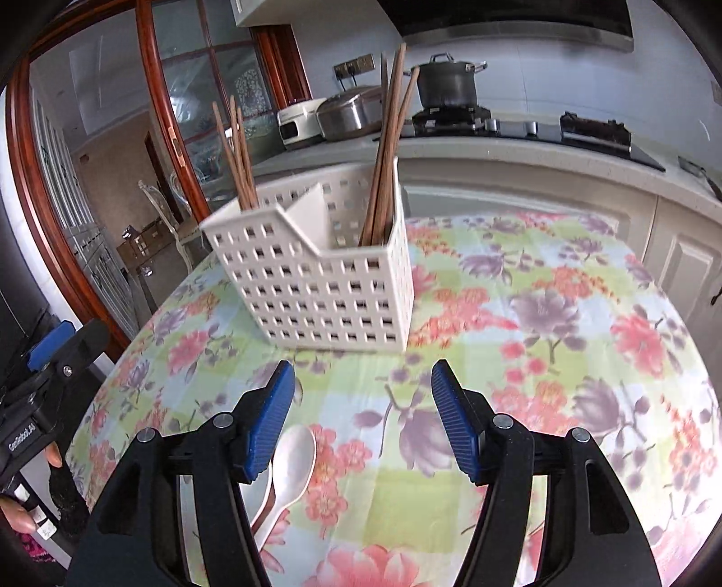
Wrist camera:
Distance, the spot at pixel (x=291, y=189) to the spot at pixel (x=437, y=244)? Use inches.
8.5 in
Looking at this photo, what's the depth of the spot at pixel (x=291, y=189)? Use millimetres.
241 mm
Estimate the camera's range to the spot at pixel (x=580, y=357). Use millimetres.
184 mm
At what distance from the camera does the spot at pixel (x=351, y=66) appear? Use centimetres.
104.0 cm
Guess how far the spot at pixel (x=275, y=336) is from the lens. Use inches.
10.5 in
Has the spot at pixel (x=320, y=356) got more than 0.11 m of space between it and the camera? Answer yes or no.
yes
